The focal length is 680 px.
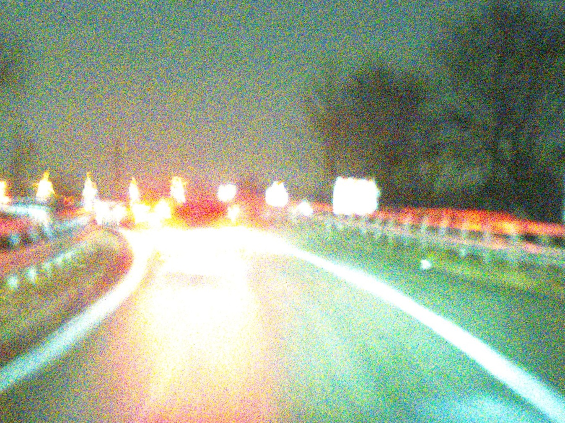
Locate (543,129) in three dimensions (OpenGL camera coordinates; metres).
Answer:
(11.37, 3.38, -29.18)

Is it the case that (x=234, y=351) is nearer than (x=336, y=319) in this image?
Yes

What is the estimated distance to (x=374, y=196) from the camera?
28169mm

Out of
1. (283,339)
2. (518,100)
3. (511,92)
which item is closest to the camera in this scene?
(283,339)

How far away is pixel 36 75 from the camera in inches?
1153

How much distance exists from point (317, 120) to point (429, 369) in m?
22.1

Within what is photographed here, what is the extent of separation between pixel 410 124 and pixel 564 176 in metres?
15.5

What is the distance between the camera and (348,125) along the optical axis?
1101 inches

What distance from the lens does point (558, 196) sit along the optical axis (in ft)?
41.2

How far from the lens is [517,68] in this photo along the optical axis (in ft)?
90.5

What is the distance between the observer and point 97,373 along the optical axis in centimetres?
632

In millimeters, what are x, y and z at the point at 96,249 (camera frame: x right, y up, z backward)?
(-5601, -1097, -20518)

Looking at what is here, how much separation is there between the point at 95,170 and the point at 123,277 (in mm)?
49570

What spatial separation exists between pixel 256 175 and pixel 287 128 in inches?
112

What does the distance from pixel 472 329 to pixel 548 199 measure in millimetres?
5478

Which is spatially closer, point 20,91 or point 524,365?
point 524,365

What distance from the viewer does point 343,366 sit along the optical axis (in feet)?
21.7

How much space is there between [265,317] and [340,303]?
1715 millimetres

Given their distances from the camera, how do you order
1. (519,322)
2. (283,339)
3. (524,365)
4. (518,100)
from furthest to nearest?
(518,100)
(519,322)
(283,339)
(524,365)

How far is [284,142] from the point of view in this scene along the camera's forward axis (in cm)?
3520

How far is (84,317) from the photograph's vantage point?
9.31 metres

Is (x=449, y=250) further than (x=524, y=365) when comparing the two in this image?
Yes

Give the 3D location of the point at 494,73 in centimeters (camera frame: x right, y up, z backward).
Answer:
(841, 524, -2668)
